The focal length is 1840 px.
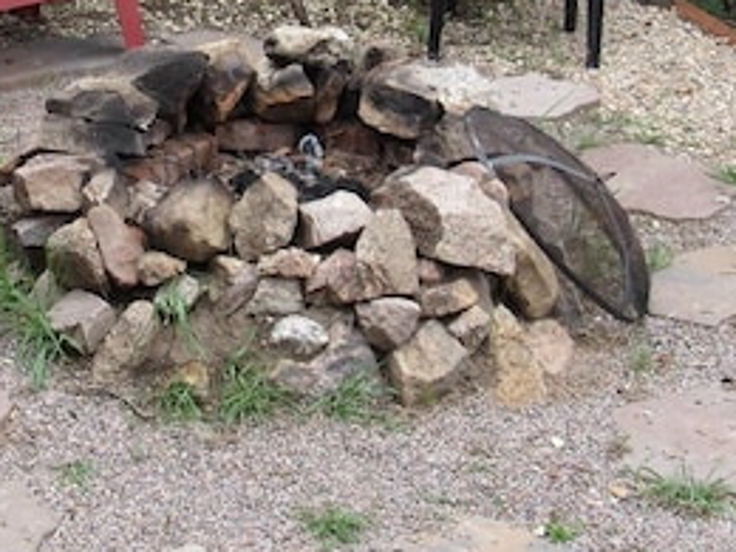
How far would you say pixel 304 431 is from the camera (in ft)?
10.9

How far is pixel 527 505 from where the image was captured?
10.4 feet

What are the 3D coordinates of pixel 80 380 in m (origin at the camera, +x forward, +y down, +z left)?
(3.41, 0.19, 0.53)

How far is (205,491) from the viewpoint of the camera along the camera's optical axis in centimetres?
311

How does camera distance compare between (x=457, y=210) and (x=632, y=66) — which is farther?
(x=632, y=66)

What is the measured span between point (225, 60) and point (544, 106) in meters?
1.28

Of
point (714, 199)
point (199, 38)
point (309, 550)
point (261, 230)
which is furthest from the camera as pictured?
point (199, 38)

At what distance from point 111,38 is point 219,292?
6.21 ft

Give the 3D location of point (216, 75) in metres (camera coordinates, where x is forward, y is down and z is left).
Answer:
(3.91, -0.43, 0.32)

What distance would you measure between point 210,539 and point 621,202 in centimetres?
177

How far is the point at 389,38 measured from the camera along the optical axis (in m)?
5.44

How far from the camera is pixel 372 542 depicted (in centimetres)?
301

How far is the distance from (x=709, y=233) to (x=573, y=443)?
1.10m

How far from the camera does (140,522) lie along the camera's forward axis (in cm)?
300

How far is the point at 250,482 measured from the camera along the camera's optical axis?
315cm

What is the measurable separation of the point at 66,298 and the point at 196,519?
671mm

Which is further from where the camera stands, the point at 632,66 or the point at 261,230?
the point at 632,66

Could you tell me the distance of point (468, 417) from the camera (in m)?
3.42

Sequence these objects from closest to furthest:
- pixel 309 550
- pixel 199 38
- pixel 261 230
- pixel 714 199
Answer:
pixel 309 550 → pixel 261 230 → pixel 714 199 → pixel 199 38

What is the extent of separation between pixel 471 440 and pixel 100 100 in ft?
3.49

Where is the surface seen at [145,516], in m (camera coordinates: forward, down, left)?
(3.02, 0.39, 0.36)

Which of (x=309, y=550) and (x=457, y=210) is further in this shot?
(x=457, y=210)

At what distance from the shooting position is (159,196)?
3.64 meters
